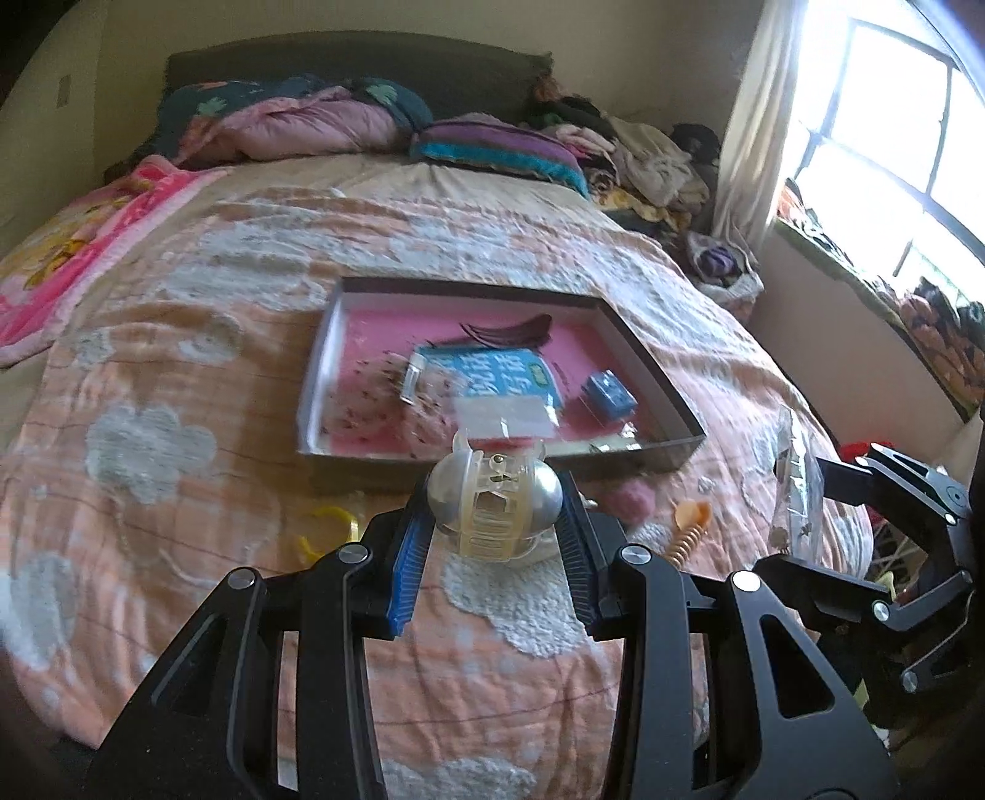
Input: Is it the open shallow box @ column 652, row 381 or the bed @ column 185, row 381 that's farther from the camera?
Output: The open shallow box.
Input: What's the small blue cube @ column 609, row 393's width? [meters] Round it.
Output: About 0.05 m.
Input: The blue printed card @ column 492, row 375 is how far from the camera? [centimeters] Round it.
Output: About 33 cm.
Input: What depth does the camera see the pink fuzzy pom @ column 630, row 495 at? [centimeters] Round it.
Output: About 24 cm.
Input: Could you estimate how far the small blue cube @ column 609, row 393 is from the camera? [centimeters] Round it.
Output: About 31 cm.
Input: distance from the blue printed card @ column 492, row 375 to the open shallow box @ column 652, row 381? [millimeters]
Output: About 158 mm.
